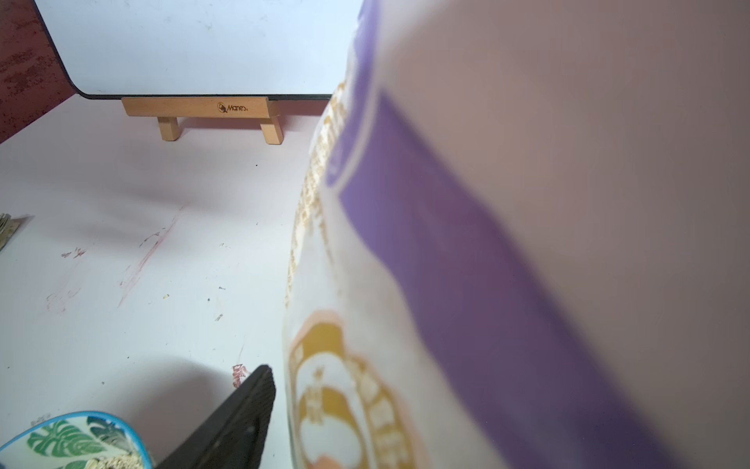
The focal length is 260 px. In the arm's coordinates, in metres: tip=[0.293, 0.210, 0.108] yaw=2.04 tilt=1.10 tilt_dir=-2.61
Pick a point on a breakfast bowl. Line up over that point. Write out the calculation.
Breakfast bowl: pixel (73, 441)
Where the gripper would land: (390, 406)
Error right in the picture ≈ -0.168 m
Error up in the picture ≈ -0.018 m
Picture right, in the arm's axes = (cos(yaw), sin(yaw)) = (cos(2.04), sin(2.04)) = (-0.452, 0.892)
Picture up, in the arm's axes = (-sin(yaw), cos(yaw)) = (-0.892, -0.452)
Move = error right × picture right + error up × picture up = -0.168 × (-0.452, 0.892) + (-0.018) × (-0.892, -0.452) = (0.092, -0.142) m
Goal = tip + move = (0.293, 0.210) + (0.092, -0.142) = (0.385, 0.068) m
Distance to move = √(0.092² + (-0.142)²) = 0.169 m
Lined up already (within 0.02 m)? 0.169 ≥ 0.02, so no
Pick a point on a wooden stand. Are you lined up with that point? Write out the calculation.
Wooden stand: pixel (195, 108)
Where the gripper would land: (390, 406)
Error right in the picture ≈ -0.210 m
Error up in the picture ≈ 0.268 m
Picture right, in the arm's axes = (cos(yaw), sin(yaw)) = (cos(2.04), sin(2.04)) = (-0.452, 0.892)
Picture up, in the arm's axes = (-sin(yaw), cos(yaw)) = (-0.892, -0.452)
Move = error right × picture right + error up × picture up = -0.210 × (-0.452, 0.892) + 0.268 × (-0.892, -0.452) = (-0.144, -0.308) m
Goal = tip + move = (0.293, 0.210) + (-0.144, -0.308) = (0.149, -0.098) m
Distance to move = √((-0.144)² + (-0.308)²) = 0.340 m
Lined up (within 0.02 m)? 0.340 ≥ 0.02, so no
